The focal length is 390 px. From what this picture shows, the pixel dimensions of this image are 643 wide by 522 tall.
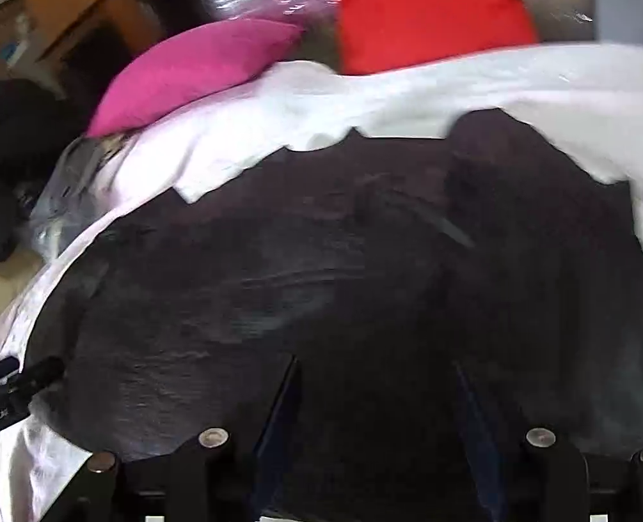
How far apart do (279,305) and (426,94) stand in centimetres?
38.8

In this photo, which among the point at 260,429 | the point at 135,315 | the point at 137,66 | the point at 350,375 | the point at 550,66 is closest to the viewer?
the point at 260,429

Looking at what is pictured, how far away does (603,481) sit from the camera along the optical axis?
5.6cm

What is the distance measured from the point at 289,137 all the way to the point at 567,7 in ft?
2.41

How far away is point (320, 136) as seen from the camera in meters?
0.49

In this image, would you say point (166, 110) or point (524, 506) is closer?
point (524, 506)

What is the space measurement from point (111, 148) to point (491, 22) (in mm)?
791

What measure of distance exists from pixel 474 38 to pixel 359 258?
608mm

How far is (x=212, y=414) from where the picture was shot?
0.18 m

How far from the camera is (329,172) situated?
361mm

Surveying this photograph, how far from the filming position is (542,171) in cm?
21.4

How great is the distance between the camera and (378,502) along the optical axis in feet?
0.46

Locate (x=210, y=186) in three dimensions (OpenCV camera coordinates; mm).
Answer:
(-159, -105, 541)

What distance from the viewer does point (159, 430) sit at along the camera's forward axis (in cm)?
18.5

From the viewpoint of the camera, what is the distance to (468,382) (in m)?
0.10

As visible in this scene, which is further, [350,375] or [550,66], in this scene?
[550,66]

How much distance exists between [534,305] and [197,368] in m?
0.17

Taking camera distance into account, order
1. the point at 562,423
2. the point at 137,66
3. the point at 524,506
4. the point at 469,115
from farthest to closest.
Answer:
1. the point at 137,66
2. the point at 469,115
3. the point at 562,423
4. the point at 524,506

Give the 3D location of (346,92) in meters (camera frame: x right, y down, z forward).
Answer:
(0.035, -0.268, 0.588)

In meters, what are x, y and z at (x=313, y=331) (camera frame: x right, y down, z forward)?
(-0.004, 0.035, 0.192)

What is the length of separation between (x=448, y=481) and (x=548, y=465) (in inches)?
3.40

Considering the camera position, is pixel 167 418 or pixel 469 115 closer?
pixel 167 418

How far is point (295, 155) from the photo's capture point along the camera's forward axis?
1.375 feet
